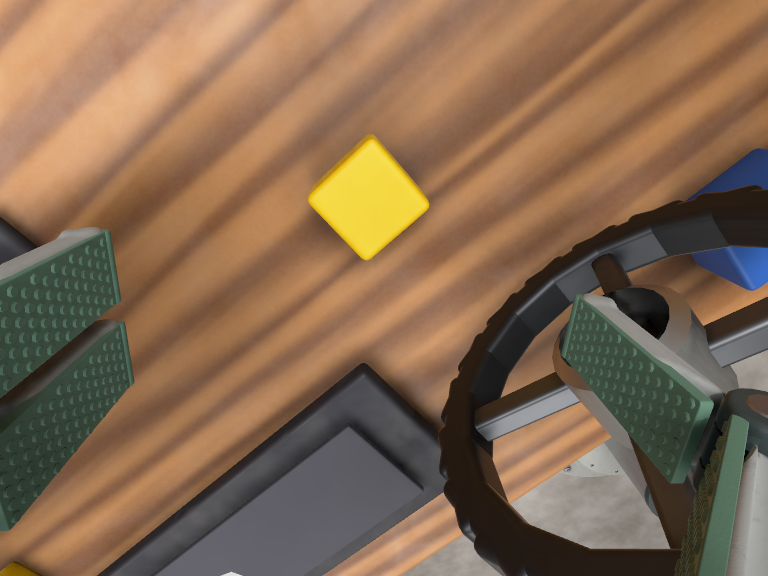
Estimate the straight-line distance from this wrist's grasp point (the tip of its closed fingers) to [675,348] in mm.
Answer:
143

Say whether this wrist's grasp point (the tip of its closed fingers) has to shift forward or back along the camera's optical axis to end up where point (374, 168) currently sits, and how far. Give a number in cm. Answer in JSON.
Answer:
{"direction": "forward", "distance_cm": 12.3}

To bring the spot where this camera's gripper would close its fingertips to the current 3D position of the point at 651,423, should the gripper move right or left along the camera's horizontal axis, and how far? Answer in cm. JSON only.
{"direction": "right", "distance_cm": 8.6}

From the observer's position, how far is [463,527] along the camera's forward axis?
0.232 meters

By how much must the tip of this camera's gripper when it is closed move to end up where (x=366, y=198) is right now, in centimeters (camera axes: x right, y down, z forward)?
(0.0, -6.9, 13.0)

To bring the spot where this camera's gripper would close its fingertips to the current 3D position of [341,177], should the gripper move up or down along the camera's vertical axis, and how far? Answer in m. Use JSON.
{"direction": "up", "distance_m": 0.081}

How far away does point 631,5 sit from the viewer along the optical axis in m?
0.315

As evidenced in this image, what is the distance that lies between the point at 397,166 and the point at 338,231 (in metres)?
0.057

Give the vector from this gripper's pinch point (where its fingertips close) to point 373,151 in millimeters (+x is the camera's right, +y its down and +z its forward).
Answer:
(5, -96, 119)

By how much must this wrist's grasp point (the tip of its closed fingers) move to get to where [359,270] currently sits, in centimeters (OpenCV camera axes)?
(-0.8, -2.5, 20.1)

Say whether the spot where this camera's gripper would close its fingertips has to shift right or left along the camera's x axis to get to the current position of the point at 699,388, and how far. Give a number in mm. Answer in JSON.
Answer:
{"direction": "right", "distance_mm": 95}

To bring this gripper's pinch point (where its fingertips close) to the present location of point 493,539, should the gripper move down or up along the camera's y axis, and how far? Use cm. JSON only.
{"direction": "down", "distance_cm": 10.3}

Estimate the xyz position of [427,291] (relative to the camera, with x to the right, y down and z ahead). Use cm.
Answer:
(3.6, 0.3, 38.6)

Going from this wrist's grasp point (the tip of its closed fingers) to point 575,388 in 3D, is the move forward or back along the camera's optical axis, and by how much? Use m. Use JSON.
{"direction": "forward", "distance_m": 0.055}

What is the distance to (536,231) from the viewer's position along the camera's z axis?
37.1 cm

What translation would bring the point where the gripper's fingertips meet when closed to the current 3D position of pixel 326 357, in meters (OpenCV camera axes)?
(-0.038, 0.049, 0.229)

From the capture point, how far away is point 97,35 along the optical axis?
307mm

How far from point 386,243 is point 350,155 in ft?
0.203

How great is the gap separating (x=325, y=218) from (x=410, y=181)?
0.061m

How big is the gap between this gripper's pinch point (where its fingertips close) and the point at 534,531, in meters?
0.124
